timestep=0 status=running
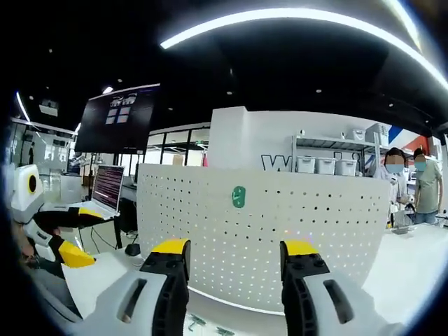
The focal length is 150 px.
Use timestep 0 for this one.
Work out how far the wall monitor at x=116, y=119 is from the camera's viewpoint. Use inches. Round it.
21
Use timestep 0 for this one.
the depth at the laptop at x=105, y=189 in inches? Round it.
23
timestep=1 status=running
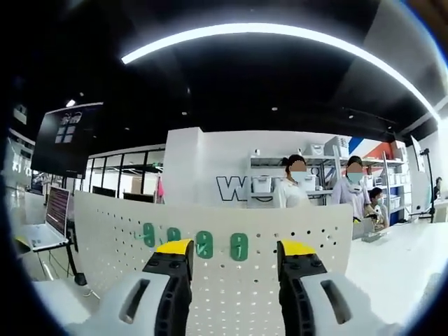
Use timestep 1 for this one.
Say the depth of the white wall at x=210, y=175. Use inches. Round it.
111
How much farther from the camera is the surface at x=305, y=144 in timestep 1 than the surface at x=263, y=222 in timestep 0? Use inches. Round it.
95
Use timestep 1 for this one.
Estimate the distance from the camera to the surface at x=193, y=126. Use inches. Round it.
114
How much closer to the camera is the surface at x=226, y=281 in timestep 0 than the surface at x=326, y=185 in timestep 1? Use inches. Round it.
86
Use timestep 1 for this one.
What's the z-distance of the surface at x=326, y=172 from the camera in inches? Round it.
102
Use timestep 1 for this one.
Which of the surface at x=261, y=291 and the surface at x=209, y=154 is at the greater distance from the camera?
surface at x=209, y=154
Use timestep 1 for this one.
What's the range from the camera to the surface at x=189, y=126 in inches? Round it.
114
